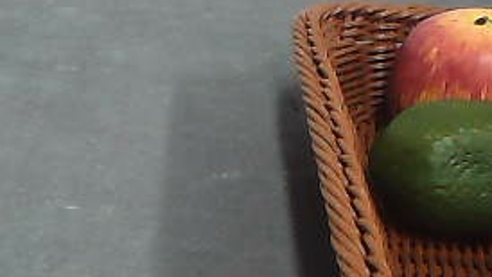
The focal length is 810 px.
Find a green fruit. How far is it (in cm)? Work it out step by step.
Position in the image: (458, 168)
Opposite edges: (472, 101), (472, 236)
Apparent size = 236 - 101 = 135 px
Real size ≈ 5.5 cm
Depth = focal length * real size / apparent size = 810 * 5.5 / 135 = 33.0 cm
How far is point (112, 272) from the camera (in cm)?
33.3
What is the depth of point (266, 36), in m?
0.56
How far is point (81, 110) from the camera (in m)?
0.45
